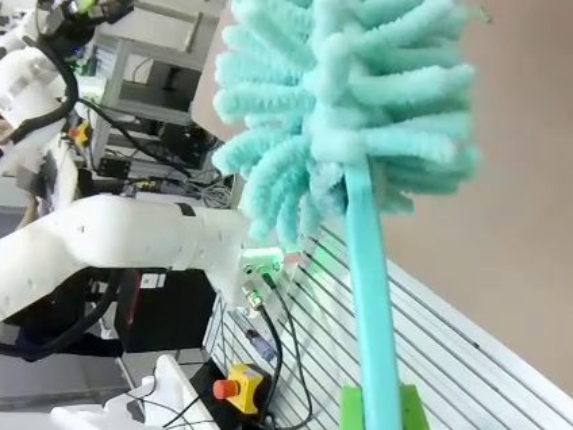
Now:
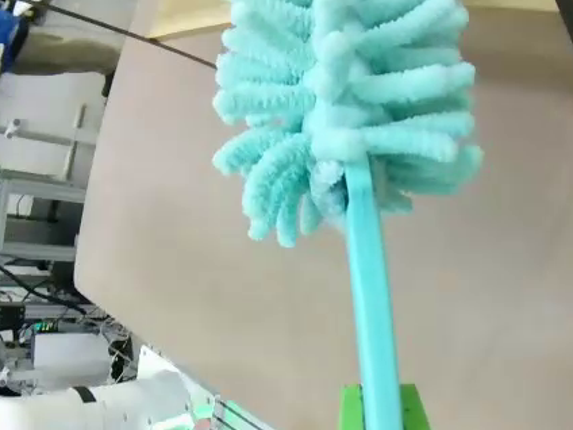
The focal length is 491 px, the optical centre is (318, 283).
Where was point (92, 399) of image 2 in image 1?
[192, 214]
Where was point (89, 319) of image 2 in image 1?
[193, 184]
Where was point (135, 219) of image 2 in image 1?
hidden
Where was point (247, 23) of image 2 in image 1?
moved
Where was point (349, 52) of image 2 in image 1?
moved
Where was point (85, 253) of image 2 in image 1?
[206, 86]
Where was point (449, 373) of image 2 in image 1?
[540, 190]
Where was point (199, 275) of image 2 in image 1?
hidden
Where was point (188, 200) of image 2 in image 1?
hidden
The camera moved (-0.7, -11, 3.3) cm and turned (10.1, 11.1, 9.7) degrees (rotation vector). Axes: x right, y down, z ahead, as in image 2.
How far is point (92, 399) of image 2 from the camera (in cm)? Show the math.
In image 1: (192, 214)
Lens distortion: too large to triangulate
Depth by eye ≈ 70.3 cm
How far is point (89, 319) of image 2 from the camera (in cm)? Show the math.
In image 1: (193, 184)
Lens distortion: too large to triangulate
Depth by eye ≈ 213.1 cm
